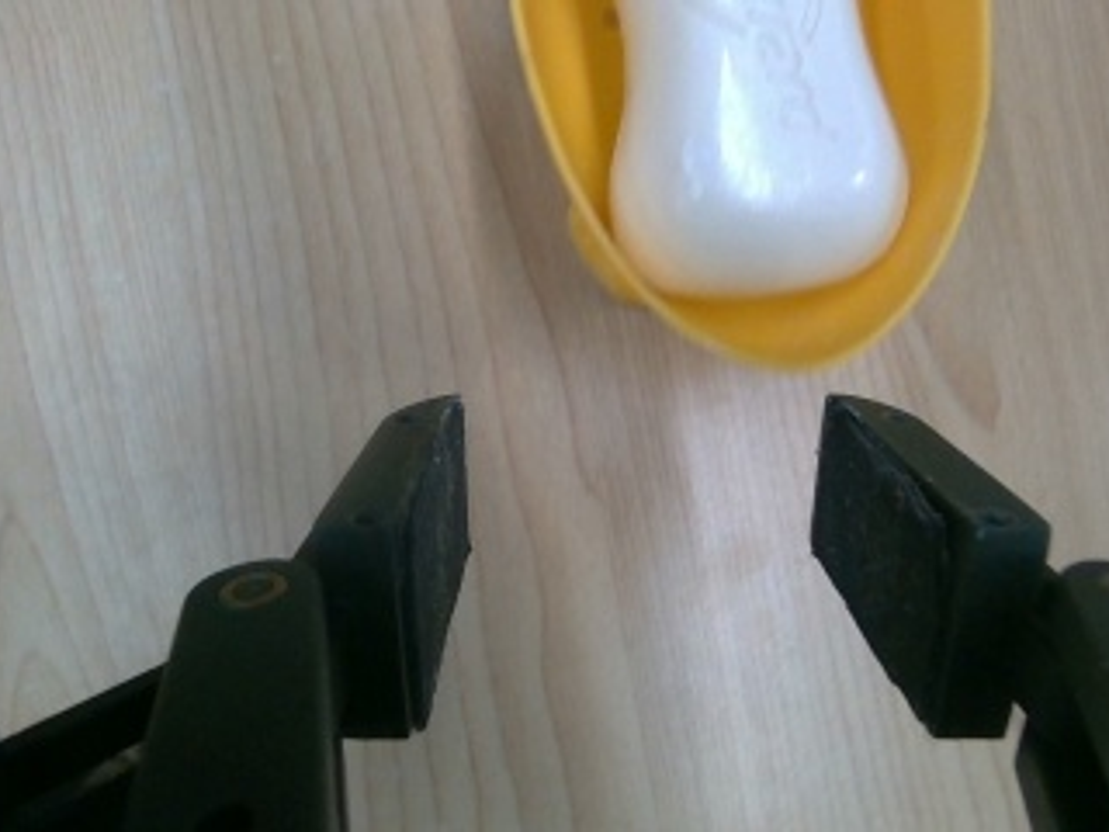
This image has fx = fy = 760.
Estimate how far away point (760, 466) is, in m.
0.17
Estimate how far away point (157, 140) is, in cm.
16.8
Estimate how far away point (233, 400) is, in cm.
16.8
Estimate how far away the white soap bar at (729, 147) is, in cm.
12.7
